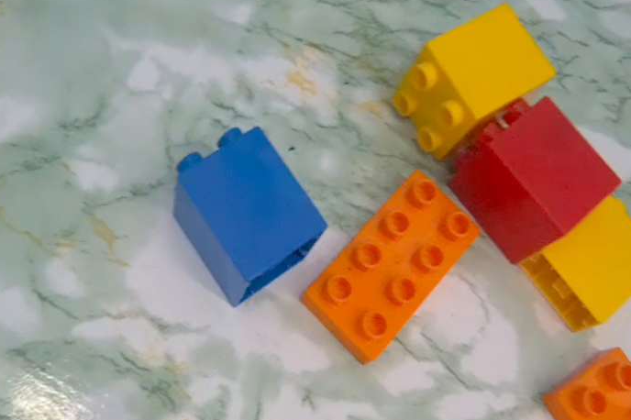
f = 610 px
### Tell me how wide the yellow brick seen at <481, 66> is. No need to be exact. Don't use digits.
thirty-two millimetres

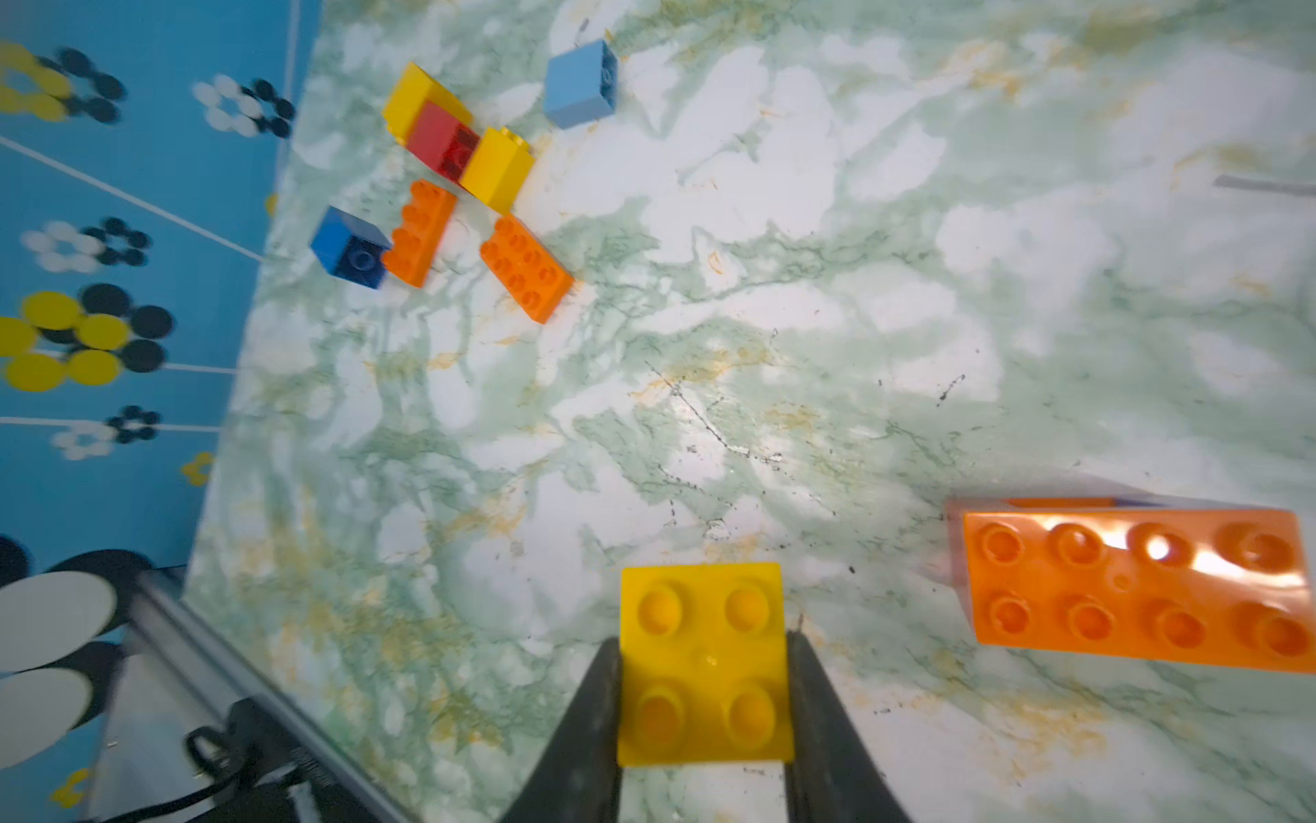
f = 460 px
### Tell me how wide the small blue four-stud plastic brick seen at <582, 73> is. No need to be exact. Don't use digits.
forty-four millimetres

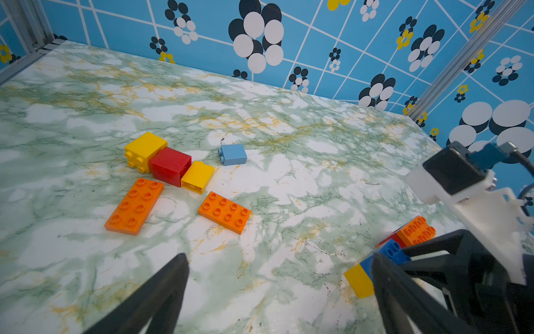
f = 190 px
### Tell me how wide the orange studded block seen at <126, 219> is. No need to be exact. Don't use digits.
thirty-four millimetres

